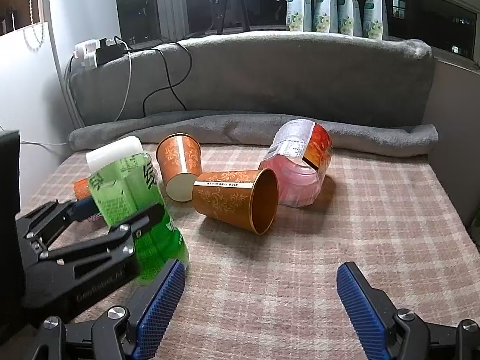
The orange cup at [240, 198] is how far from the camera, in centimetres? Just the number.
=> 24
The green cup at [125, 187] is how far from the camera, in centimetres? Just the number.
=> 16
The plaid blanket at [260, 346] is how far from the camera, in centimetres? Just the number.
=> 18
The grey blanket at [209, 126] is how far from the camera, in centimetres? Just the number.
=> 43
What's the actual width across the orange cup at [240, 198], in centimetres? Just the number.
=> 6
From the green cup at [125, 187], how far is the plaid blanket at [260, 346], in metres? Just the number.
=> 0.16
